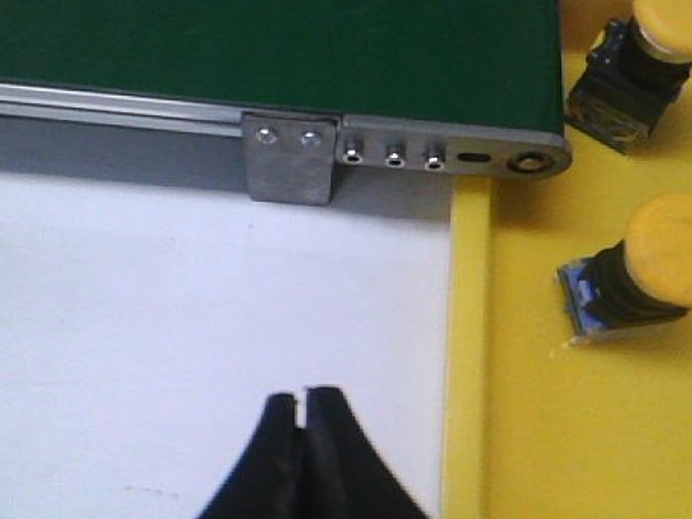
point (208, 387) depth from viewpoint: 28.8 cm
depth of point (167, 226): 30.9 cm
point (103, 484) distance from lens: 27.3 cm
estimated depth of point (586, 377): 30.1 cm
camera depth of point (73, 257): 30.1 cm
